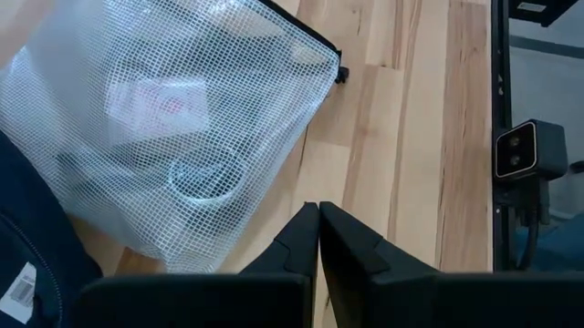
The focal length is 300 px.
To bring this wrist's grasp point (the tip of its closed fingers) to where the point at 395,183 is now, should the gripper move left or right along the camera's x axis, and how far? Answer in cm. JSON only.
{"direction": "right", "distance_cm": 8.6}

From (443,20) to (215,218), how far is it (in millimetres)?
342

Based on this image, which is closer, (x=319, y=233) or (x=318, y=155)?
(x=319, y=233)

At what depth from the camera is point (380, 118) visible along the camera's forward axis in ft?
0.993

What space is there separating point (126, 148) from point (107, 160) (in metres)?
0.018

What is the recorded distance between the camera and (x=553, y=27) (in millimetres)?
1587

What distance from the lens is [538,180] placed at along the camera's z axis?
0.240 m

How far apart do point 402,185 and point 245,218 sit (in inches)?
5.97

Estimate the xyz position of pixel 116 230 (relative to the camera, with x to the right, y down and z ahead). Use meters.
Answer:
(-0.139, 0.050, 0.229)

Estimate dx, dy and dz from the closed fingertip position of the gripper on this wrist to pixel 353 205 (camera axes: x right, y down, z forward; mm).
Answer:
(45, 17, 163)

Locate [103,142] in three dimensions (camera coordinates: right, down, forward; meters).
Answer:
(-0.165, -0.021, 0.254)

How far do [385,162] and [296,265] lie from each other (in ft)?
0.801

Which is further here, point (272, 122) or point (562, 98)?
point (562, 98)

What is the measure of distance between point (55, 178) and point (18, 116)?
82mm

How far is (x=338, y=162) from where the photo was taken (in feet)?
0.938

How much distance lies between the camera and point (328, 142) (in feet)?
0.960

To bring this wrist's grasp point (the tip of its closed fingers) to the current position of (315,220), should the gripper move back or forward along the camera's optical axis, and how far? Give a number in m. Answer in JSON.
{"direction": "back", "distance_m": 0.023}

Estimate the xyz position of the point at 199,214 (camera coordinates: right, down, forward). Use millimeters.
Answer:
(-68, 35, 212)

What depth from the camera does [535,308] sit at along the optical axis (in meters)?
0.035

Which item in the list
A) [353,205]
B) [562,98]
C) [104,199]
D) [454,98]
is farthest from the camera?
[562,98]

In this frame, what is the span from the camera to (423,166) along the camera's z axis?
287 millimetres

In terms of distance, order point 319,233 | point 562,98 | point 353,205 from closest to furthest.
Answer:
point 319,233 → point 353,205 → point 562,98

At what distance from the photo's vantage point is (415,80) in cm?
31.8

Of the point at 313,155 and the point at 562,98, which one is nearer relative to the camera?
the point at 313,155

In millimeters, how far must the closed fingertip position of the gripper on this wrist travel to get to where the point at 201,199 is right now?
131

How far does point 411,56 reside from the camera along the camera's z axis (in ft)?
1.078

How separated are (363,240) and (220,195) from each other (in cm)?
16.1
